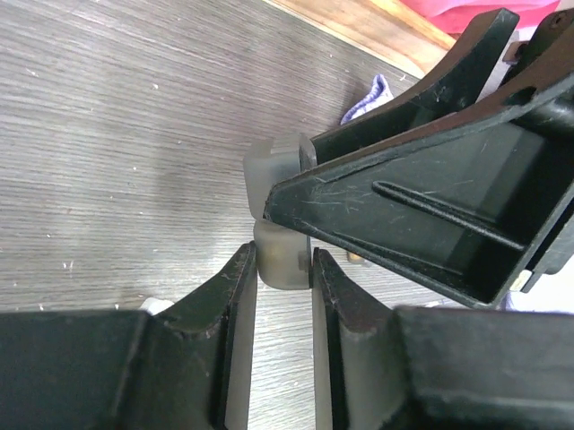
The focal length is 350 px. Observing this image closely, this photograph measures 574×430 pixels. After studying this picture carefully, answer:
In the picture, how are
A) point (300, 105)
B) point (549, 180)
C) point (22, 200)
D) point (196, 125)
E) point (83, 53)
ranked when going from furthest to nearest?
1. point (300, 105)
2. point (196, 125)
3. point (83, 53)
4. point (22, 200)
5. point (549, 180)

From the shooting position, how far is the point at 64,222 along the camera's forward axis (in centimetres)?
17.9

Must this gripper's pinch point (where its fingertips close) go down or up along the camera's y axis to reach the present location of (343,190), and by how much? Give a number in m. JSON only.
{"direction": "up", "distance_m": 0.025}

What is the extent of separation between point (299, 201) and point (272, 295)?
154 millimetres

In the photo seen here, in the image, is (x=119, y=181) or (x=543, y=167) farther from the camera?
(x=119, y=181)

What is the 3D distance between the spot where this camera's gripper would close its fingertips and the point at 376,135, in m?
0.067

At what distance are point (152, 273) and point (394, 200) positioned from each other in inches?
5.93

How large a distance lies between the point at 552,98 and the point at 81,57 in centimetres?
21.3

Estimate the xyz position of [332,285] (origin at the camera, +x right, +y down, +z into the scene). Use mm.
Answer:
(13, 20, 102)

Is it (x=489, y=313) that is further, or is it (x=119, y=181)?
(x=119, y=181)

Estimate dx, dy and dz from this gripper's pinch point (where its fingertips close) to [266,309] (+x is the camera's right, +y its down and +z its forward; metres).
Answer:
(-0.012, 0.050, 0.101)

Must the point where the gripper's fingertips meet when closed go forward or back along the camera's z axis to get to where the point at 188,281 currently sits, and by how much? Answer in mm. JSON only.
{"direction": "forward", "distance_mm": 68}

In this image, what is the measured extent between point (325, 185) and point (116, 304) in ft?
0.476

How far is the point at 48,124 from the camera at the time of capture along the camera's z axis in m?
0.178

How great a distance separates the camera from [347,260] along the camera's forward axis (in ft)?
0.998

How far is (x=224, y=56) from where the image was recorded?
0.796ft

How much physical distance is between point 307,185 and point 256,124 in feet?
0.515

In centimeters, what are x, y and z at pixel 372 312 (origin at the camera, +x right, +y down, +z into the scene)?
(2.0, 2.2, 8.2)

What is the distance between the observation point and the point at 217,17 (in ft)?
0.790

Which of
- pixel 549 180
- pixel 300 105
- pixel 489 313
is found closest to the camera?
pixel 489 313

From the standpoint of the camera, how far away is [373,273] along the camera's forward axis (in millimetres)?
324

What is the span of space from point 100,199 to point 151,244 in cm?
3.7

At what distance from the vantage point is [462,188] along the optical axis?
11.1 cm

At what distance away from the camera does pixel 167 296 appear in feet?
0.686

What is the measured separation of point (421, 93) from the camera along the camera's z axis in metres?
0.148

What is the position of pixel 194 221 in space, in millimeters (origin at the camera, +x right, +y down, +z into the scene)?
(-59, 3, 222)

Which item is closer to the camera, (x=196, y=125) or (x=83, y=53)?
(x=83, y=53)
